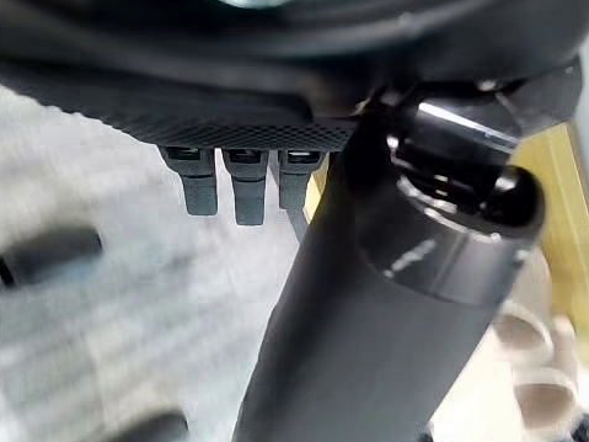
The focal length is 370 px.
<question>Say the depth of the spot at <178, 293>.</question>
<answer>57.6 cm</answer>
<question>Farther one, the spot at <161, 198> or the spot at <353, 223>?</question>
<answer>the spot at <161, 198></answer>
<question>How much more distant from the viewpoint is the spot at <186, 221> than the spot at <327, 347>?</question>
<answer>50.9 cm</answer>
